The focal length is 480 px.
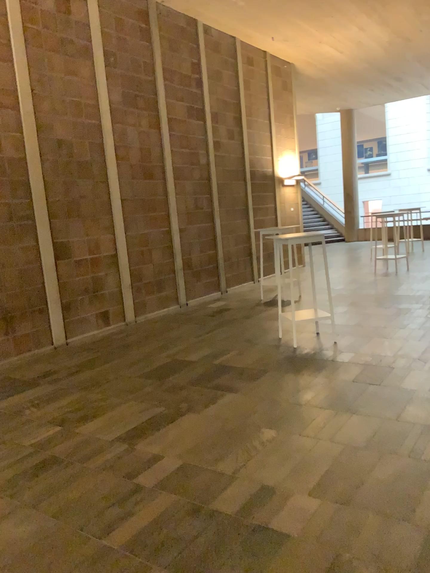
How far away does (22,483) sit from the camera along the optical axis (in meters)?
2.79

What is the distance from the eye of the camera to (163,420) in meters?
3.50

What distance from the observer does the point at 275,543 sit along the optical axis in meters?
2.11

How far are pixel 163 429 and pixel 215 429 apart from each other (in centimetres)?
37

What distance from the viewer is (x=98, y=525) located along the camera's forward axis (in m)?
2.34

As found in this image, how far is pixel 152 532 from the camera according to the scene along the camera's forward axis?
2.26 m

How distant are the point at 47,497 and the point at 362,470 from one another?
5.71ft

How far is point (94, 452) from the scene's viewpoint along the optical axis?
3105mm

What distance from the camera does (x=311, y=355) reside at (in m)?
4.69

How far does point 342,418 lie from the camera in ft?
10.8

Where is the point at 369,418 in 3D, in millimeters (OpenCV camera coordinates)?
(1043, 908, 3252)

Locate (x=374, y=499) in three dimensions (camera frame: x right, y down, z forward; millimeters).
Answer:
(782, 1060, 2369)

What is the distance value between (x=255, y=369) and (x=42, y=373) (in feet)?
6.91

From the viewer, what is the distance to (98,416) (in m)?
3.68

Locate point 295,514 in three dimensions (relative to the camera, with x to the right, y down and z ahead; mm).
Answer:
(382, 1103, 2297)

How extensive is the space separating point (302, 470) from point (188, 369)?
6.81ft

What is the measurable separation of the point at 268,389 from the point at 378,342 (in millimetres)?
1555
